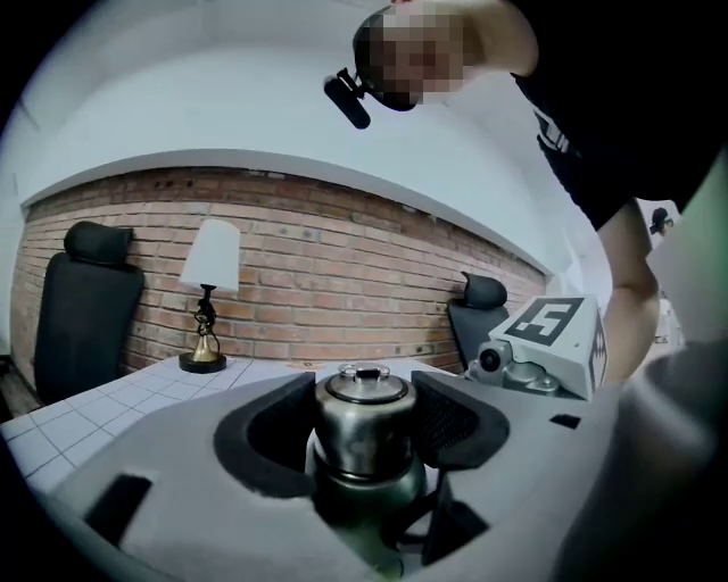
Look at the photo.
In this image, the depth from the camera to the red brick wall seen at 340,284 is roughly 62.0 cm.
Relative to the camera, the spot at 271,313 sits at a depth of 52.0 cm.
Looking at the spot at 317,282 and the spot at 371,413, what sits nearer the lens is the spot at 371,413.
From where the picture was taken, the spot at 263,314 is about 51.0 cm away.
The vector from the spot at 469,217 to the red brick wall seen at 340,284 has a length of 72.9 cm.
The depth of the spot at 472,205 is 77.7 cm.
